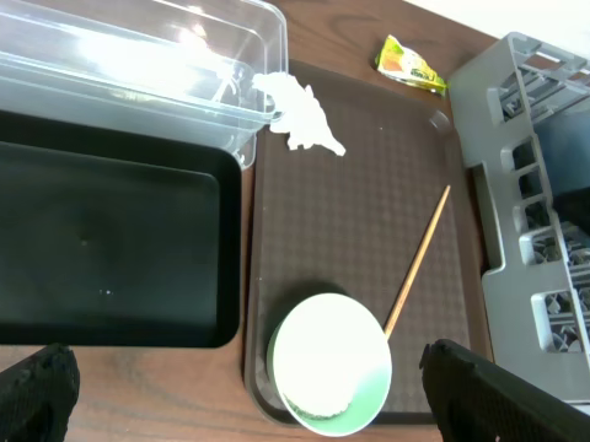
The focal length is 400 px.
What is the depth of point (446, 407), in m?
0.086
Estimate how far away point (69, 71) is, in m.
0.291
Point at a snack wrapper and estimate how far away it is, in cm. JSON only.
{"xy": [405, 66], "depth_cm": 56.9}
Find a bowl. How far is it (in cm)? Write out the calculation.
Position in the image: (327, 356)
Edge pixels: (277, 392), (386, 338)
Size in pixels = sqrt((386 - 277)**2 + (392 - 338)**2) = 122 px
True size ~ 11.3 cm
Depth = focal length * true size / size in pixels = 400 * 11.3 / 122 = 37.0 cm
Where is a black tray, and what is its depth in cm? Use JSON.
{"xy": [54, 238], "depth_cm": 34.9}
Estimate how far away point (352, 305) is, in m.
0.374
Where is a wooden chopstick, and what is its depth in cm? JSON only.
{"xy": [443, 201], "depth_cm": 52.1}
